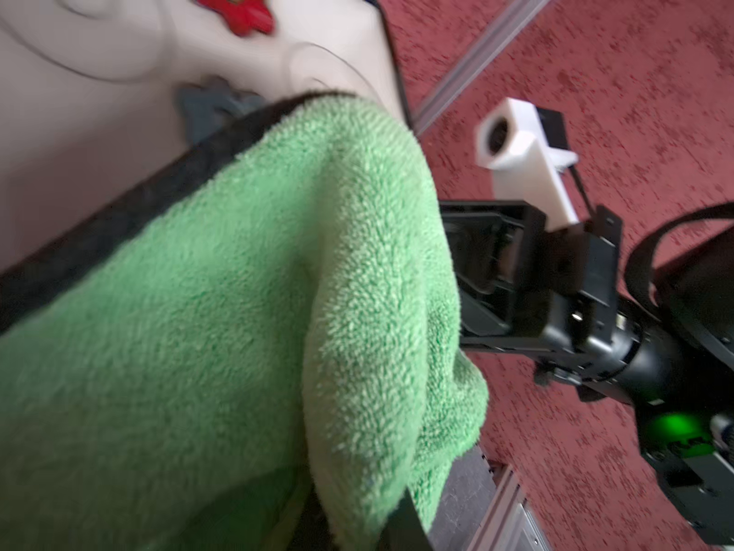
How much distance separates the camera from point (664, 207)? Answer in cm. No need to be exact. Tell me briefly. Point (664, 207) sits about 48 cm away.
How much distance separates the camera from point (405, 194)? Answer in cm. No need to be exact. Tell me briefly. Point (405, 194) sits about 8 cm away.
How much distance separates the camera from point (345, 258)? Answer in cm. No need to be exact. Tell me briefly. Point (345, 258) sits about 7 cm away.
